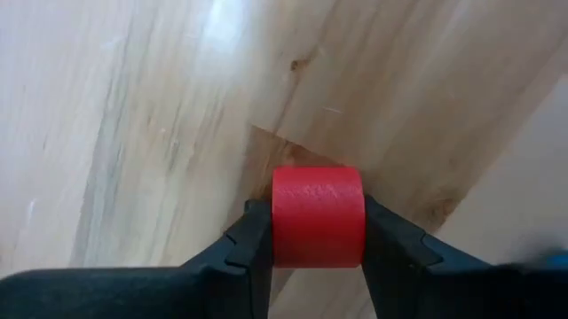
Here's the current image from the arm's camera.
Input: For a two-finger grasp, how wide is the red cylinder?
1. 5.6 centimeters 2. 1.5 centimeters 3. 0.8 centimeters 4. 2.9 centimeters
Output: 4.
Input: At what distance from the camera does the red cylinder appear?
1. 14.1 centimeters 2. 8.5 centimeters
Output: 2.
